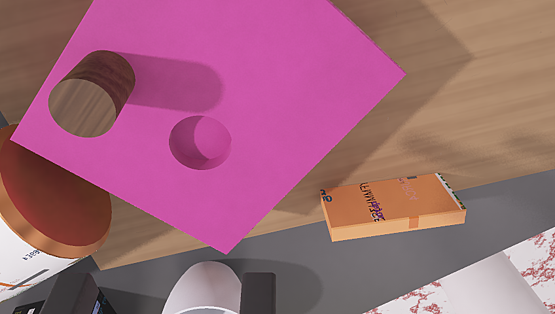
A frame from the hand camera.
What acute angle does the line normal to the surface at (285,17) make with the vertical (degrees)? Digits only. 0
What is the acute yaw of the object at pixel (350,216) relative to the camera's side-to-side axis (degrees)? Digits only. 6
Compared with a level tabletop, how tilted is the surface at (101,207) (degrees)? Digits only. 90
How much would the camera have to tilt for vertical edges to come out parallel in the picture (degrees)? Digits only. 59
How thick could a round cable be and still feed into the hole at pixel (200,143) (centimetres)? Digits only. 2.8
